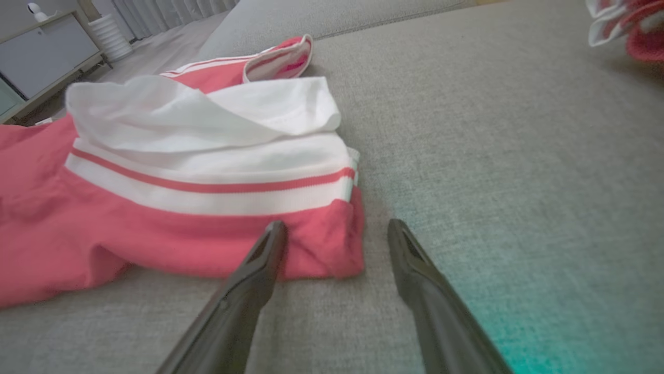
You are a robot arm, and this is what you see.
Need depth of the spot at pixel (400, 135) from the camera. 129 mm.
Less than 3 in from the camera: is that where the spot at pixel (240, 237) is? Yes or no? No.
